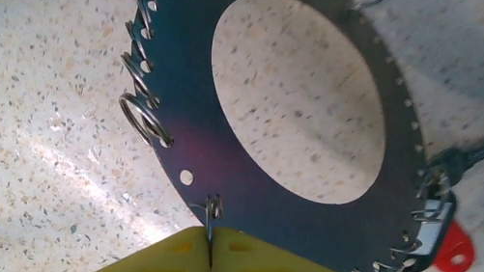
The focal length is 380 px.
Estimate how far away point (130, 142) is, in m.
0.202
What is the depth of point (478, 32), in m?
0.181
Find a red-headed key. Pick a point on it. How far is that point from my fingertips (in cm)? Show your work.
Where the fingertips would meet: pixel (211, 247), depth ≈ 9.3 cm
Red-headed key: pixel (446, 244), depth ≈ 18.6 cm
Forward = object depth − fingertip depth = 18.6 − 9.3 = 9.3 cm
Right of the fingertips ≈ 11.8 cm
Down from the fingertips ≈ 3.4 cm
Straight-line distance = √(forward² + right² + down²) = √(9.3² + 11.8² + 3.4²) = 15.4 cm
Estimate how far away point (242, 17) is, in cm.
19.3
